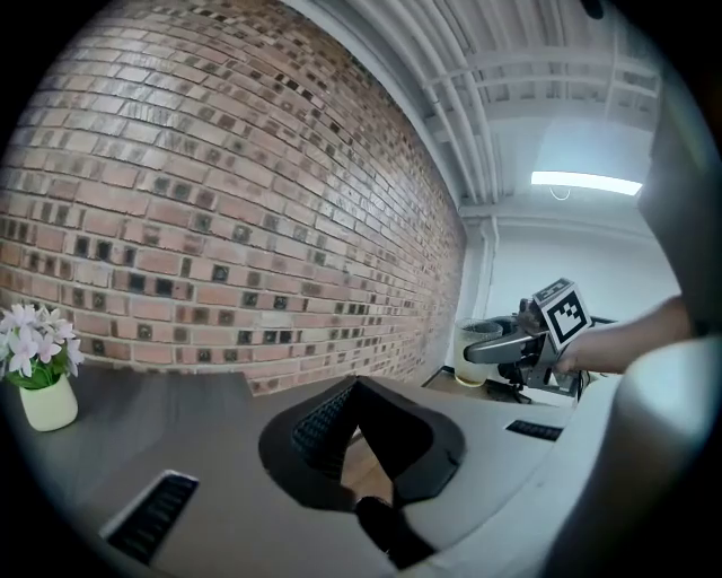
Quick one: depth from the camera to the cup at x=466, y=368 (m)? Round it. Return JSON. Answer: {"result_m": 0.22}
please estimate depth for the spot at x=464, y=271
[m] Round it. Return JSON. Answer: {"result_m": 2.66}
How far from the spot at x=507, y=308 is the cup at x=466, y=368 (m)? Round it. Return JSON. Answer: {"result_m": 2.71}
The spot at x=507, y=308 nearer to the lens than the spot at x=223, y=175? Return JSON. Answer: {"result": false}
